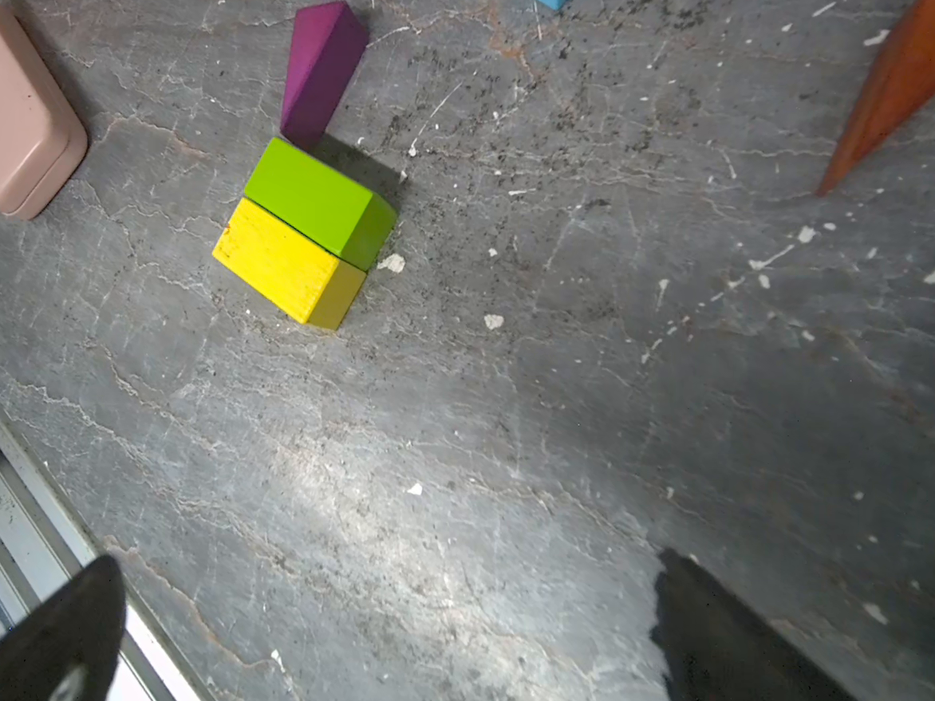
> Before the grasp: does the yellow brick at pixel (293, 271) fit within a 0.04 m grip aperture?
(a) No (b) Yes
(b)
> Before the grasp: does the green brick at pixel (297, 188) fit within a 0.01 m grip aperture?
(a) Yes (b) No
(b)
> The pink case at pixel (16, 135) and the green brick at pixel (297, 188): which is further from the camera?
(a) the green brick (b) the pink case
(b)
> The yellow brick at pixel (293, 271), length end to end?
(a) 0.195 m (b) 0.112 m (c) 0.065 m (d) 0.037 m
(c)
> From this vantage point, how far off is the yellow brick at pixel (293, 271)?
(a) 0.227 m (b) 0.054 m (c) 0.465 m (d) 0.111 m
(a)
